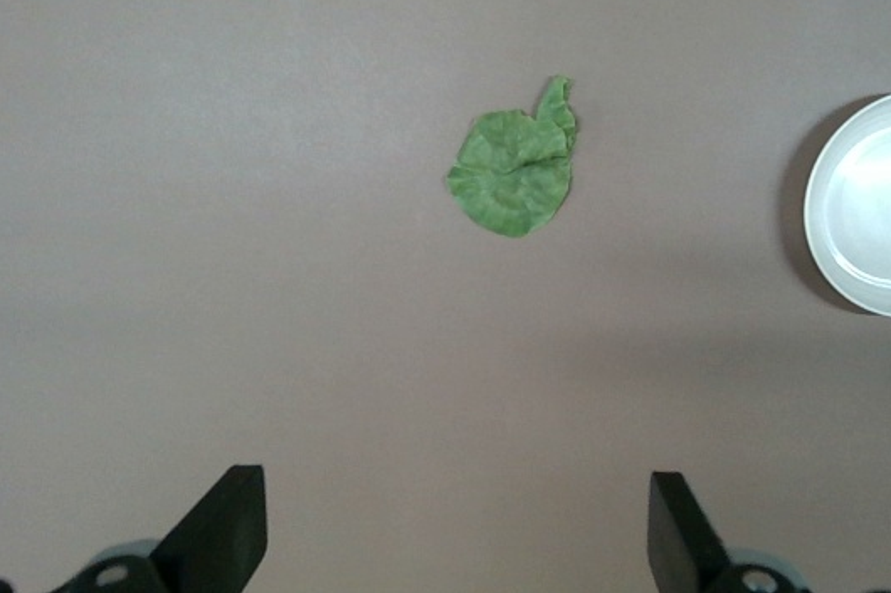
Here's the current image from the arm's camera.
### If you want to line up with the lettuce @ (x=515, y=165), is it a left or a right move?
Right.

### Along the direction of approach, how far does the lettuce @ (x=515, y=165) lie ahead of the tips, in inches?
About 16.6 inches.

### Up or down in the image to point at the lettuce @ (x=515, y=165)?
Up.

